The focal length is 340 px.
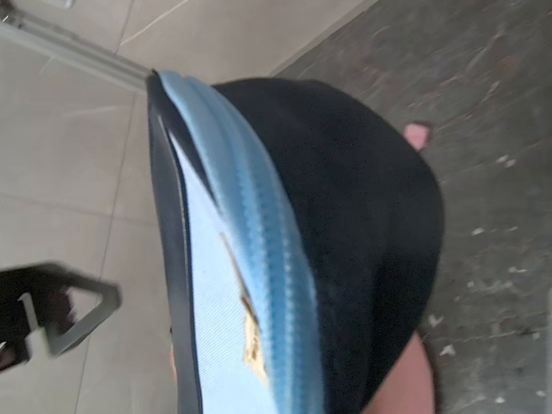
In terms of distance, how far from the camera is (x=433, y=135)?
29.9cm

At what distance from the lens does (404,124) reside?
334 millimetres

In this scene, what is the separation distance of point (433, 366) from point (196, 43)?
614 millimetres

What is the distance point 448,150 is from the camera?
0.282 metres

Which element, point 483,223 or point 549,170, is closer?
point 549,170

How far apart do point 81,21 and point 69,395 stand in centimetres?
67.1

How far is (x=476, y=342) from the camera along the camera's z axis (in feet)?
0.734

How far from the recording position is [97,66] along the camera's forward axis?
75.3cm

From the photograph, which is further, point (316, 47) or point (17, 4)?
point (17, 4)

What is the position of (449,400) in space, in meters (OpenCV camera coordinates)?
(0.133, 0.139, 0.230)

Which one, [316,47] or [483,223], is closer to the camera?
[483,223]

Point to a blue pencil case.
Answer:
(271, 280)

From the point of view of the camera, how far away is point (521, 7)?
0.256 meters

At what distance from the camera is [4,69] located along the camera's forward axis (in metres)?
0.697

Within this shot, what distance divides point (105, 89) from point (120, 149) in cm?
11.8

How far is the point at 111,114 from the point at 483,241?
2.498 feet

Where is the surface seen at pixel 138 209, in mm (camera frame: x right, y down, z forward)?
(-297, 11, 789)

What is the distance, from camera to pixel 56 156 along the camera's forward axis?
2.374 feet
